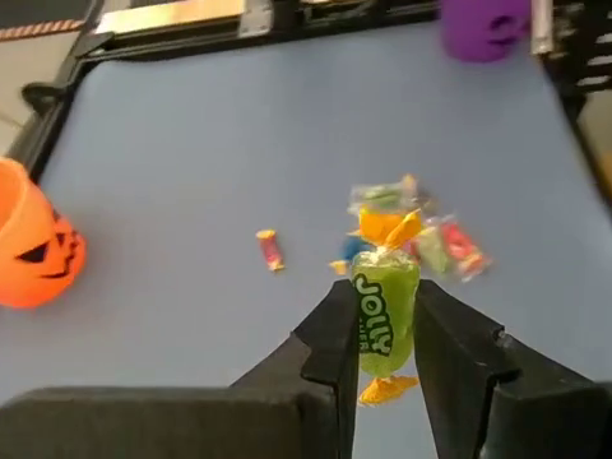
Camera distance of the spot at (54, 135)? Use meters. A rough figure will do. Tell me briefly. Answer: The depth is 0.66 metres.
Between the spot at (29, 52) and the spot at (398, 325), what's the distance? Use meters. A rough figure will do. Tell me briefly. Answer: Looks like 3.08 metres.
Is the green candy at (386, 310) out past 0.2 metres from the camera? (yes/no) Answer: No.
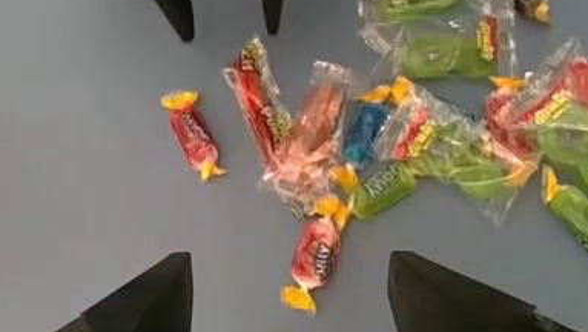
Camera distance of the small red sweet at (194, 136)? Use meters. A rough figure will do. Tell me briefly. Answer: The depth is 0.26 metres.
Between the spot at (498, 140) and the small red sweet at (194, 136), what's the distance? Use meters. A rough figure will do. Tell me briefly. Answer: Looks like 0.15 metres.
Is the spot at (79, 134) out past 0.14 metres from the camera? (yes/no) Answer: Yes.
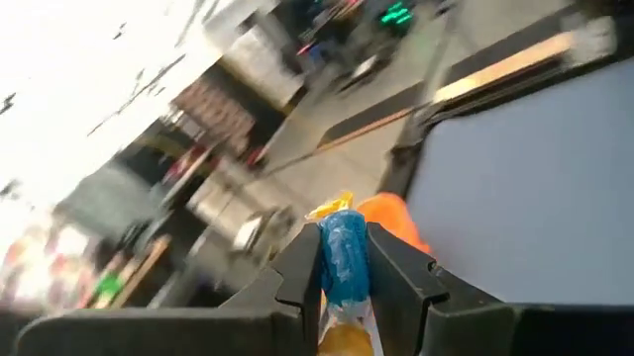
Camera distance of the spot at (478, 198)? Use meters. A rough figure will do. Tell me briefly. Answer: The depth is 0.52 metres.
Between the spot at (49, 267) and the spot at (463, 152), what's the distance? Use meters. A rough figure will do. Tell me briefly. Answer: Looks like 3.48 metres.
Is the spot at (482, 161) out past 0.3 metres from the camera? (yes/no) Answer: Yes.
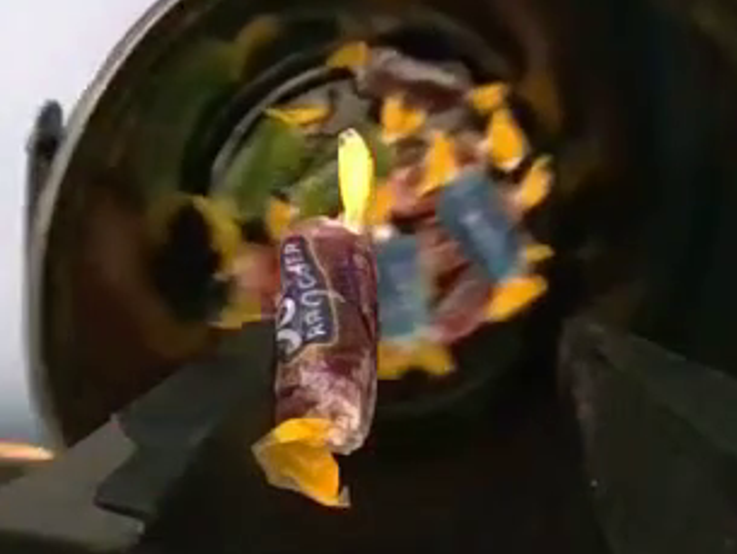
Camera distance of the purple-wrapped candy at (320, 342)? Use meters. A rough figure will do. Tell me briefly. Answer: The depth is 0.10 metres.
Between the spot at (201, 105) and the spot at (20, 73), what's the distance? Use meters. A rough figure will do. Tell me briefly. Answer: Looks like 0.06 metres.
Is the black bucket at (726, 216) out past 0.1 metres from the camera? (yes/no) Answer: Yes.
